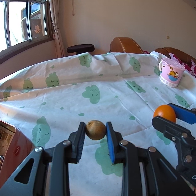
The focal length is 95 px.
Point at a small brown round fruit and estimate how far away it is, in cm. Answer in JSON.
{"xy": [96, 130], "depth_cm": 10.1}
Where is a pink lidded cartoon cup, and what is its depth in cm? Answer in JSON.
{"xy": [171, 74], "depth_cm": 22.9}
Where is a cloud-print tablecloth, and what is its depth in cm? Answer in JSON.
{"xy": [70, 100], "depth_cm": 21.5}
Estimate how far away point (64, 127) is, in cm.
15.9
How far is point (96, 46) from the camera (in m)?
2.03
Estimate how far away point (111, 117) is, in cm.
17.4
